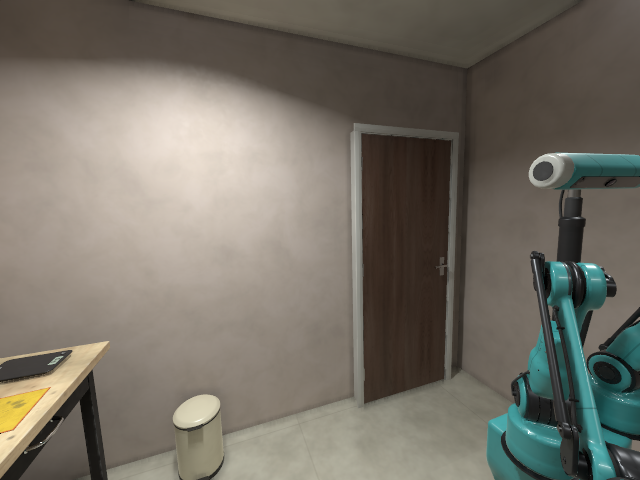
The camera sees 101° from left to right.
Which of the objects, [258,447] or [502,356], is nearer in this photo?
[258,447]

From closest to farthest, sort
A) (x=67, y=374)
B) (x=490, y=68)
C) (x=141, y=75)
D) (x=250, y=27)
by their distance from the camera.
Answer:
(x=67, y=374) < (x=141, y=75) < (x=250, y=27) < (x=490, y=68)

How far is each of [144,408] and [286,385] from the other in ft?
2.867

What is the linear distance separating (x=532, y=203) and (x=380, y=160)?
1.051 metres

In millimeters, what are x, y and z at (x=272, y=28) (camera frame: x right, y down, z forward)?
(-291, -1296, 1610)

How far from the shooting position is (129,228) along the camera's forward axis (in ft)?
4.822

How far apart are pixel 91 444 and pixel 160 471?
21.86 inches

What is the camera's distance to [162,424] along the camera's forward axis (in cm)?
163.2

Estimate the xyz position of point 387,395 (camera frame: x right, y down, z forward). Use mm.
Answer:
(533, 1227, 2073)

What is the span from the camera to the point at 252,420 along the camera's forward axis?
5.997 ft

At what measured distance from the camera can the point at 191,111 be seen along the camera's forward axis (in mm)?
1515

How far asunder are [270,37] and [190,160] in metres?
0.907

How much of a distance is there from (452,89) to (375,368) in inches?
90.24

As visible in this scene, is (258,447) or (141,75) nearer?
(141,75)

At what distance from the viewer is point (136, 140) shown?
144.0cm

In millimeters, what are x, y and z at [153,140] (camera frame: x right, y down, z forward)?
(-929, -555, 1466)

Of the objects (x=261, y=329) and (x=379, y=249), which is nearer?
(x=261, y=329)

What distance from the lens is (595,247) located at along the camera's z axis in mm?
1475

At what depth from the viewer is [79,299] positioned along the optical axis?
1.425 meters

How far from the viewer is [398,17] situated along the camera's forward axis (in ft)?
5.078

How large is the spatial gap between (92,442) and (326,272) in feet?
4.798

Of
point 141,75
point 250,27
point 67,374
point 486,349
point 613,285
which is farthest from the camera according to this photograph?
point 486,349

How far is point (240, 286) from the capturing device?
5.605ft
